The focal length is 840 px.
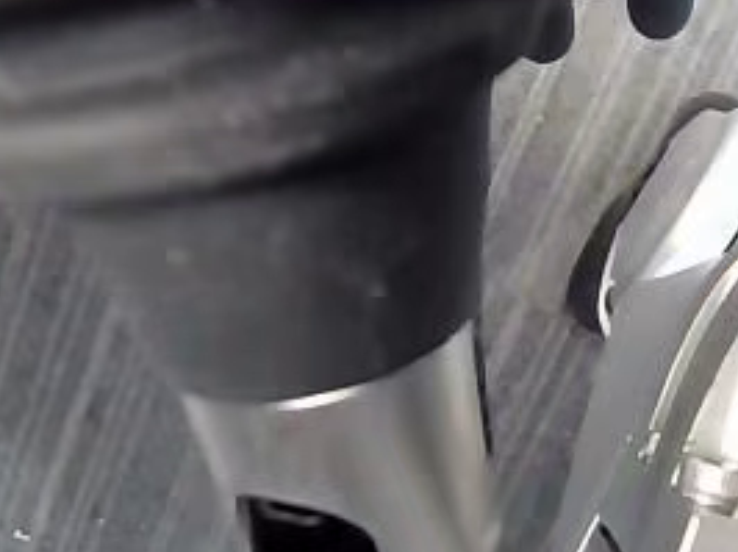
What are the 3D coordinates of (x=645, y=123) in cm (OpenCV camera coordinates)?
(19.9, -11.1, 58.5)

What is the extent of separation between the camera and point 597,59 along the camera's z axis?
1.932ft

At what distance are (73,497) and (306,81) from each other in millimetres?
807

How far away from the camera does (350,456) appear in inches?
2.57

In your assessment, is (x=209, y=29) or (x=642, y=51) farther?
(x=642, y=51)

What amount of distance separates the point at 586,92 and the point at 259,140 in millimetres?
582

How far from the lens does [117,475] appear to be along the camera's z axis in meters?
0.770

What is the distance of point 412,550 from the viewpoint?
70 mm

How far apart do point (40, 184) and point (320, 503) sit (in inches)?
1.22

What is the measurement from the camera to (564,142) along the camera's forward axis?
1.985 feet

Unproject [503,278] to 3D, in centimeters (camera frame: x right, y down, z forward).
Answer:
(10.4, 0.2, 63.5)

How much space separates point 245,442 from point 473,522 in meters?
0.021

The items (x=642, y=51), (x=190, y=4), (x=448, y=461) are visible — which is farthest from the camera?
(x=642, y=51)

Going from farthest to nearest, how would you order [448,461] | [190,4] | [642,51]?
[642,51] > [448,461] > [190,4]

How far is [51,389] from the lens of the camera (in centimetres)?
77.7

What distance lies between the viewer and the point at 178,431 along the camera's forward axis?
746mm

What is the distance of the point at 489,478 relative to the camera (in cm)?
7.5

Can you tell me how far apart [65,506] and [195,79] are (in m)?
0.812

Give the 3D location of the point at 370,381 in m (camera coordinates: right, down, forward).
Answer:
(0.000, 0.008, 0.063)

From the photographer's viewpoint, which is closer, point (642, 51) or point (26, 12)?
point (26, 12)

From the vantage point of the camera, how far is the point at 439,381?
2.58 inches

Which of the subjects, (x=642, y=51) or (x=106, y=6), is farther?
(x=642, y=51)
